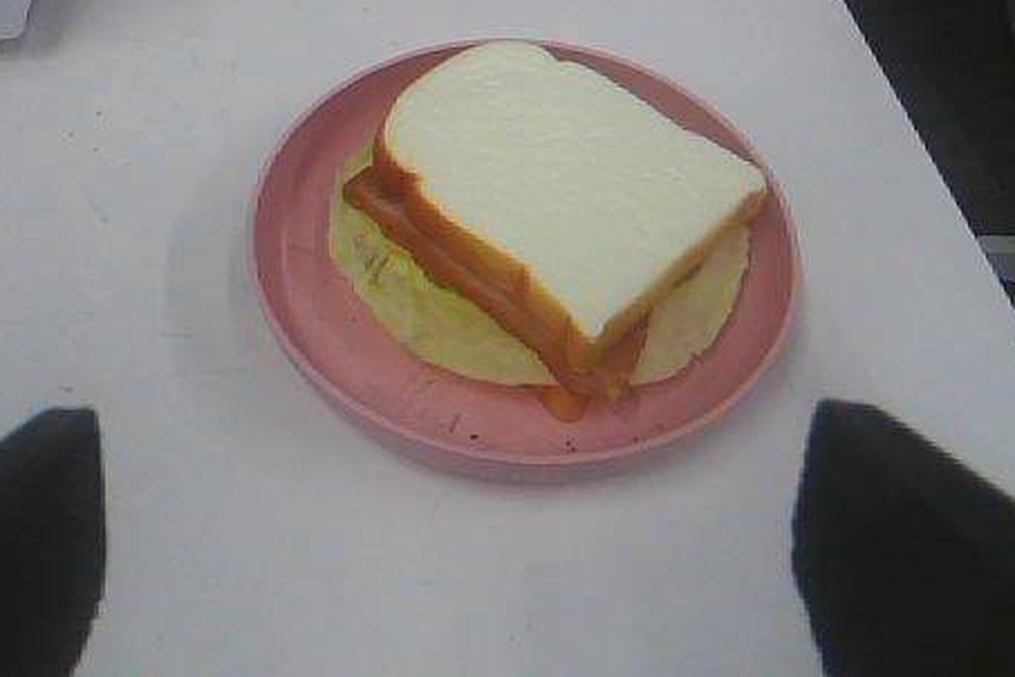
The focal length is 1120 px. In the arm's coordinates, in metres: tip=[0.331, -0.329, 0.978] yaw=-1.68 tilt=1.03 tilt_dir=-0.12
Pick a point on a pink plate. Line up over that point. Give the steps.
Pink plate: at (294, 285)
Spot straight below the gripper: below the image
Offset right in the image ≈ -0.049 m
Offset up in the image ≈ 0.188 m
Image right, in the arm's axes = (cos(yaw), sin(yaw)) = (cos(-1.68), sin(-1.68)) = (-0.109, -0.994)
Image up, in the arm's axes = (-sin(yaw), cos(yaw)) = (0.994, -0.109)
Move = offset right × image right + offset up × image up = -0.049 × (-0.109, -0.994) + 0.188 × (0.994, -0.109) = (0.192, 0.028) m
New position = tip + move = (0.331, -0.329) + (0.192, 0.028) = (0.523, -0.301) m
Length of the move = √(0.192² + 0.028²) = 0.194 m
Lined up to begin with (within 0.02 m)? 0.194 ≥ 0.02, so no
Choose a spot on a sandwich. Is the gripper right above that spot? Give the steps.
Sandwich: at (561, 207)
Spot straight below the gripper: below the image
Offset right in the image ≈ 0.049 m
Offset up in the image ≈ 0.195 m
Image right, in the arm's axes = (cos(yaw), sin(yaw)) = (cos(-1.68), sin(-1.68)) = (-0.109, -0.994)
Image up, in the arm's axes = (-sin(yaw), cos(yaw)) = (0.994, -0.109)
Move = offset right × image right + offset up × image up = 0.049 × (-0.109, -0.994) + 0.195 × (0.994, -0.109) = (0.188, -0.070) m
New position = tip + move = (0.331, -0.329) + (0.188, -0.070) = (0.519, -0.399) m
Length of the move = √(0.188² + (-0.070)²) = 0.201 m
Lined up (within 0.02 m)? 0.201 ≥ 0.02, so no
